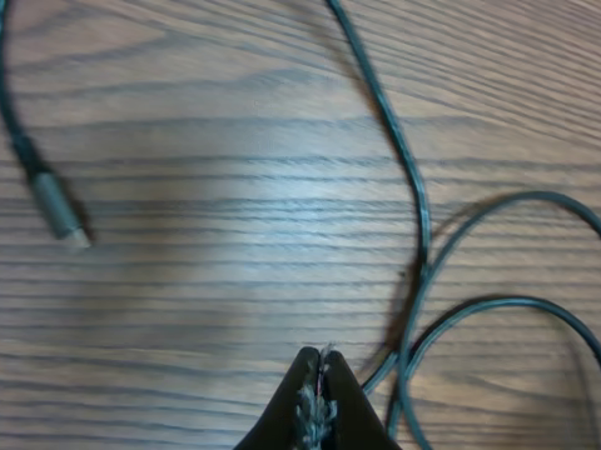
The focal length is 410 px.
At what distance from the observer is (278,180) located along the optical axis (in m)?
0.165

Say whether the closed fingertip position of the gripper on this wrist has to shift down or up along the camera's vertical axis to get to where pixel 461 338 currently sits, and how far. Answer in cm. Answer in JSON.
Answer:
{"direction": "down", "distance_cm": 1.9}

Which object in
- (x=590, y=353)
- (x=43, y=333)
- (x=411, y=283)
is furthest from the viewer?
(x=590, y=353)

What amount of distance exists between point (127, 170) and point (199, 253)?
4.0 centimetres

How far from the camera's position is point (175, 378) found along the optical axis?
0.515ft

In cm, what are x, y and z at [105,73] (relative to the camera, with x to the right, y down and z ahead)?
(-7.1, -5.5, 15.2)

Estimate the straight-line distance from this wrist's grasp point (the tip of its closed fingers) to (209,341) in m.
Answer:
0.077

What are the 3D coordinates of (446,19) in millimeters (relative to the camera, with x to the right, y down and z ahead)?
(67, -95, 182)

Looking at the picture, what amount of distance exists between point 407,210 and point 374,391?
81 mm

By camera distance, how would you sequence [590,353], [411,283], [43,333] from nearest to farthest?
[43,333] < [411,283] < [590,353]

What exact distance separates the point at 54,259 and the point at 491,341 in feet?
0.615

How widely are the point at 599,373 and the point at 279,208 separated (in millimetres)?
189

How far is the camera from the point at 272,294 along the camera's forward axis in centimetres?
16.5

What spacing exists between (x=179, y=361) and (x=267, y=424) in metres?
0.108

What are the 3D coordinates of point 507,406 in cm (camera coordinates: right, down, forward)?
(10.1, 8.8, 19.0)

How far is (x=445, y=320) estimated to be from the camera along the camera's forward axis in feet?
0.597

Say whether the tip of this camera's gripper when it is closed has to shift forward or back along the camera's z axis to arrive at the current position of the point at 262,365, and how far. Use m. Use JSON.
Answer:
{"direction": "forward", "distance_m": 0.069}

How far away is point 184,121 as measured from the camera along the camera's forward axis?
0.517 feet

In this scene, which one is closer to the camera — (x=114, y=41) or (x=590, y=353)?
(x=114, y=41)

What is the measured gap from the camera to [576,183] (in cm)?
19.9

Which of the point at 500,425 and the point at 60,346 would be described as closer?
the point at 60,346

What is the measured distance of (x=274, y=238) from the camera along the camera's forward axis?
165mm

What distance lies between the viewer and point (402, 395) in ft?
0.569

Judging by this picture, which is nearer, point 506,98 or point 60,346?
point 60,346

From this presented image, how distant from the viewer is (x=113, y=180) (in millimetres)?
152

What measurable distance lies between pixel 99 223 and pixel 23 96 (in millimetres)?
50

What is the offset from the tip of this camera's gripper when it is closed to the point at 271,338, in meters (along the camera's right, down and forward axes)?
(-0.017, 0.012, 0.070)
